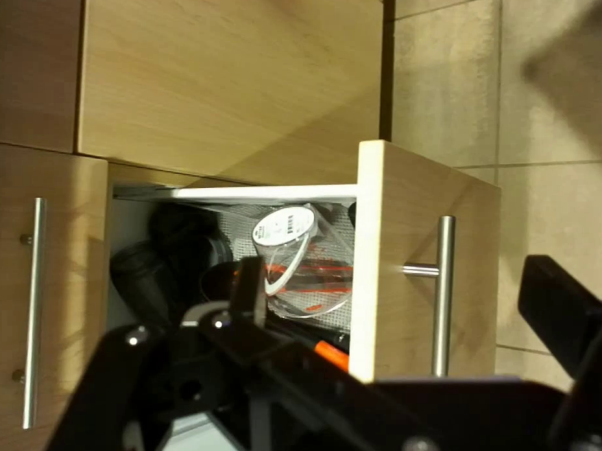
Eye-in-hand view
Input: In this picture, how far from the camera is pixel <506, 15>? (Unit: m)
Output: 1.018 m or so.
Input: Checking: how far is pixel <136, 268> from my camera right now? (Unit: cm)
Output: Pixel <136, 268> sits about 68.2 cm away.
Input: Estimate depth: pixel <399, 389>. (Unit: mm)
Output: About 92 mm from the camera.
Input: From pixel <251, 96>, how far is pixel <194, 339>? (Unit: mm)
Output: About 616 mm.
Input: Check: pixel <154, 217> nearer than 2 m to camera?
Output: Yes.
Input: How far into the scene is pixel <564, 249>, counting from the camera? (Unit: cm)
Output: It's roughly 93.7 cm from the lens.
